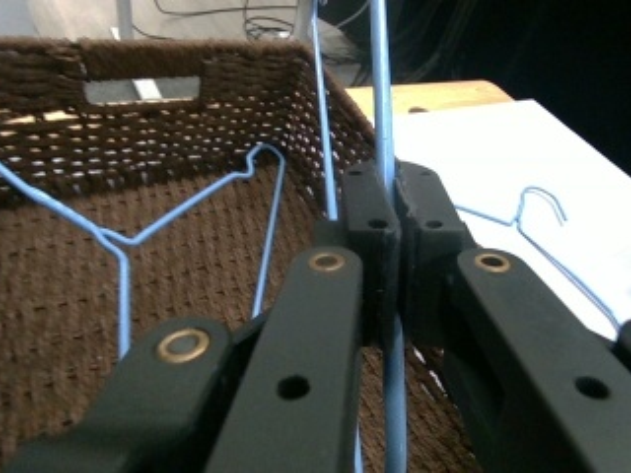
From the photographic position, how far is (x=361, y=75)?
207.5 cm

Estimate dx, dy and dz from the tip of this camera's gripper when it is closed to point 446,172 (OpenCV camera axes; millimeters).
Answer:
(143, -73, 397)

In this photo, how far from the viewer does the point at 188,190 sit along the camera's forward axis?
0.382 metres

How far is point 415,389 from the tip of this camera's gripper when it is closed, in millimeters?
231

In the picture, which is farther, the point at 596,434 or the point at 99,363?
the point at 99,363

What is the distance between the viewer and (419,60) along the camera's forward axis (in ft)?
5.289

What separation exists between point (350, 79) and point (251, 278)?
1.870m

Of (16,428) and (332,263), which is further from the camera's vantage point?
(16,428)

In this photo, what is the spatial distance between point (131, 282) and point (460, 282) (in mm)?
281

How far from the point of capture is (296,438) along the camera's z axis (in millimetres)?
47

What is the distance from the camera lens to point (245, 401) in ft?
0.172

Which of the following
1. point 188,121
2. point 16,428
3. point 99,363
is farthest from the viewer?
point 188,121

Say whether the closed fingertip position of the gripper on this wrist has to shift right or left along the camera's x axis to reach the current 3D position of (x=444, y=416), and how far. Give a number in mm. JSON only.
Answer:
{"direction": "right", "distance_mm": 75}

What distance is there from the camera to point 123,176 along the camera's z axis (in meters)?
0.374

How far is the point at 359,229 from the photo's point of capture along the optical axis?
89mm

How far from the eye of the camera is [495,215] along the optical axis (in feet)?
1.543

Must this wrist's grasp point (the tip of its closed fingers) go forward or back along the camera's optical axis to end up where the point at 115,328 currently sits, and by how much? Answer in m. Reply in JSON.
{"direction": "forward", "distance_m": 0.180}

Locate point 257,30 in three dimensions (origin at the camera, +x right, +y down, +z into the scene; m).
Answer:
(-0.280, -1.012, 2.131)

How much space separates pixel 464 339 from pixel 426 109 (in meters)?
0.620

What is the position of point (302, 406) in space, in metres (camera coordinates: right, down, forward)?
(-0.001, 0.020, 0.051)

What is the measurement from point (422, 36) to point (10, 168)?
1555 millimetres

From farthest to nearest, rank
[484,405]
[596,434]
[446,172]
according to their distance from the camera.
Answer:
[446,172], [484,405], [596,434]

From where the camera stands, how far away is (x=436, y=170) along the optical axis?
19.81 inches

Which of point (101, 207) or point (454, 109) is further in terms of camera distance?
point (454, 109)

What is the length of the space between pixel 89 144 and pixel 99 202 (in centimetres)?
4.4

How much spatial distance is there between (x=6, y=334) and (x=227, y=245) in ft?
0.485

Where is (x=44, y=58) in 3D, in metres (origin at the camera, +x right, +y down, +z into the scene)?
(-0.172, -0.114, 0.289)
